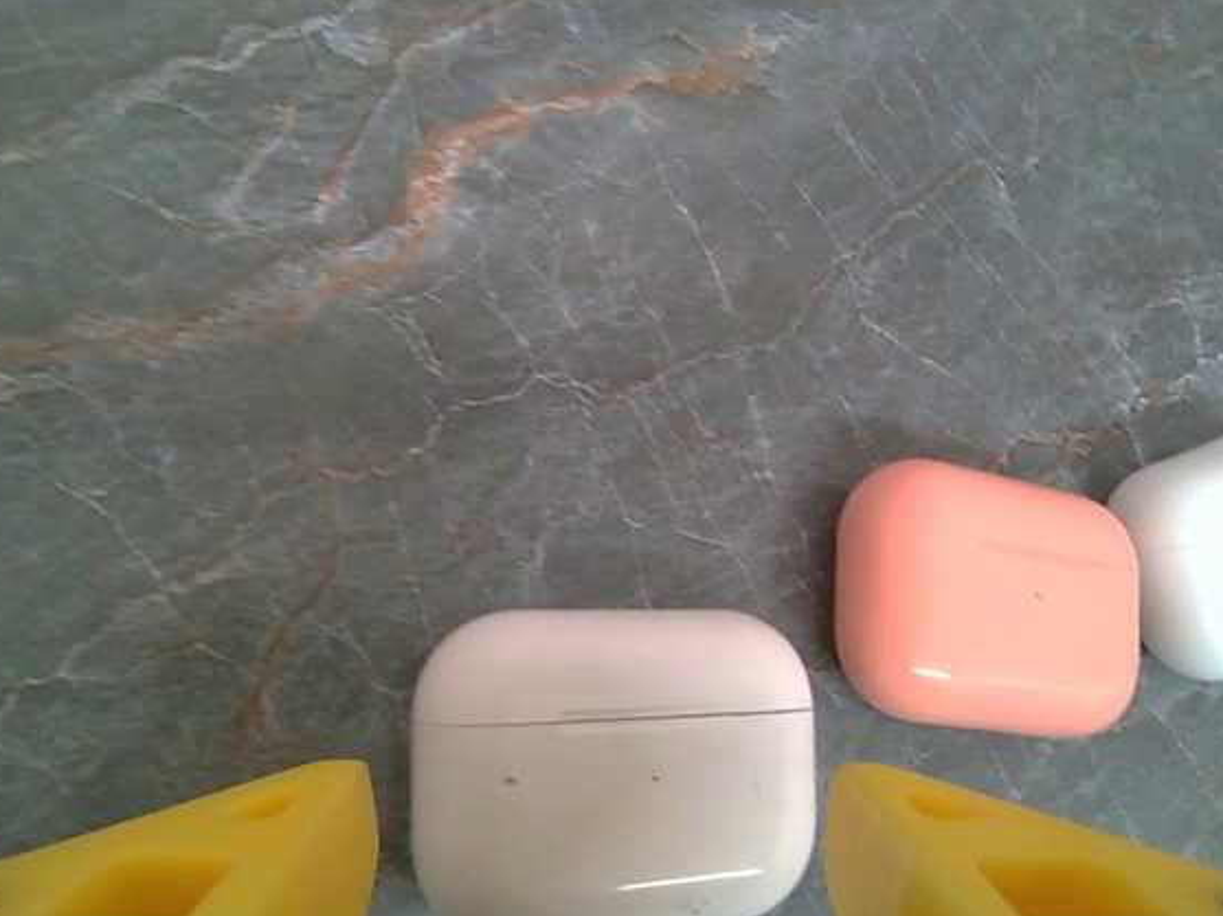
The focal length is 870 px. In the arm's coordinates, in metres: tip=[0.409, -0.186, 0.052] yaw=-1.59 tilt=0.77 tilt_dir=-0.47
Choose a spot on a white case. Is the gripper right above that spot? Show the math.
White case: at (611, 774)
Spot straight below the gripper: (545, 787)
Gap right in the picture ≈ 0.009 m
Gap up in the picture ≈ 0.001 m
Picture right, in the arm's axes = (cos(yaw), sin(yaw)) = (cos(-1.59), sin(-1.59)) = (-0.019, -1.000)
Picture up, in the arm's axes = (-sin(yaw), cos(yaw)) = (1.000, -0.019)
Move = gap right · picture right + gap up · picture up = 0.009 · (-0.019, -1.000) + 0.001 · (1.000, -0.019) = (0.001, -0.009) m
Goal = tip + move = (0.409, -0.186) + (0.001, -0.009) = (0.410, -0.195) m
Distance to move = √(0.001² + (-0.009)²) = 0.009 m
Lined up (within 0.02 m)? 0.009 < 0.02, so yes
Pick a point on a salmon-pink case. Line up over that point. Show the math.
Salmon-pink case: at (986, 596)
Spot straight below the gripper: (545, 787)
Gap right in the picture ≈ 0.077 m
Gap up in the picture ≈ 0.026 m
Picture right, in the arm's axes = (cos(yaw), sin(yaw)) = (cos(-1.59), sin(-1.59)) = (-0.019, -1.000)
Picture up, in the arm's axes = (-sin(yaw), cos(yaw)) = (1.000, -0.019)
Move = gap right · picture right + gap up · picture up = 0.077 · (-0.019, -1.000) + 0.026 · (1.000, -0.019) = (0.025, -0.077) m
Goal = tip + move = (0.409, -0.186) + (0.025, -0.077) = (0.434, -0.263) m
Distance to move = √(0.025² + (-0.077)²) = 0.081 m
Lined up before the move (within 0.02 m)? 0.081 ≥ 0.02, so no
